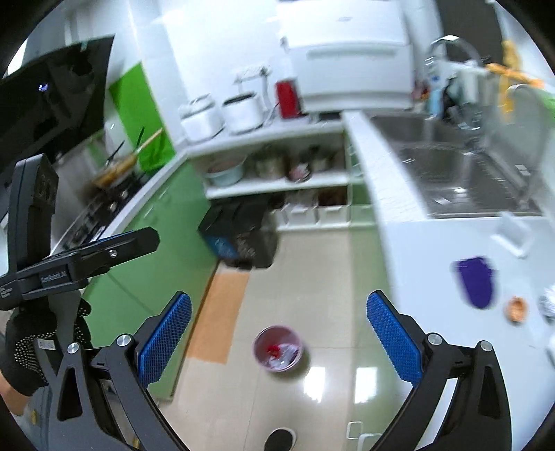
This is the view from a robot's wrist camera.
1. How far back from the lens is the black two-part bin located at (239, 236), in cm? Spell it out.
one hundred eighteen centimetres
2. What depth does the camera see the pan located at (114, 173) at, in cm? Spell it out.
eighty-five centimetres
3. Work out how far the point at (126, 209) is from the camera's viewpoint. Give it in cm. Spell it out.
seventy-eight centimetres
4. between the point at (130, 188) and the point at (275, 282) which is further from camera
the point at (275, 282)
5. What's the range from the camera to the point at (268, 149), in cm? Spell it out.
one hundred thirty-one centimetres
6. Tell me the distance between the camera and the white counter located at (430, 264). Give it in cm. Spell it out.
twenty-four centimetres
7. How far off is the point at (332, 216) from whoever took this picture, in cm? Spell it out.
one hundred thirty-six centimetres
